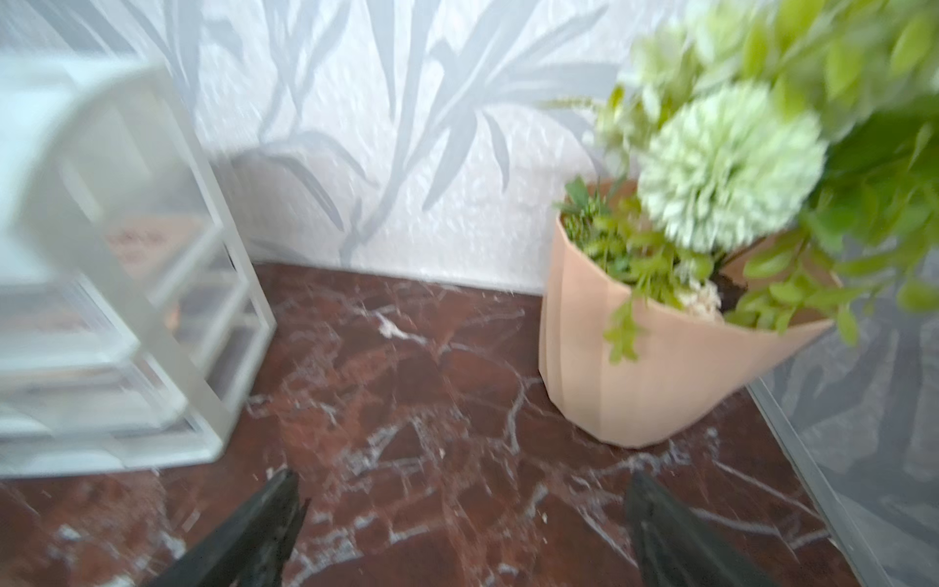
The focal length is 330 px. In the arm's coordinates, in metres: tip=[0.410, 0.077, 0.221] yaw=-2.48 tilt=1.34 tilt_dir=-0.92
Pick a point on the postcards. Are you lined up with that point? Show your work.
Postcards: at (145, 238)
Where the gripper would land if lowered vertically: below the image
Error right in the image ~ -0.232 m
Error up in the image ~ 0.171 m
Image right, in the arm's axes = (cos(yaw), sin(yaw)) = (cos(-2.48), sin(-2.48)) = (-0.789, -0.614)
Image up, in the arm's axes = (-sin(yaw), cos(yaw)) = (0.614, -0.789)
Move = error right * image right + error up * image up = -0.232 * (-0.789, -0.614) + 0.171 * (0.614, -0.789) = (0.288, 0.008) m
Goal = tip + move = (0.410, 0.077) + (0.288, 0.008) = (0.698, 0.085) m
Distance to move = sqrt(0.288**2 + 0.008**2) = 0.288 m
Lined up (within 0.02 m)? 0.288 >= 0.02, so no
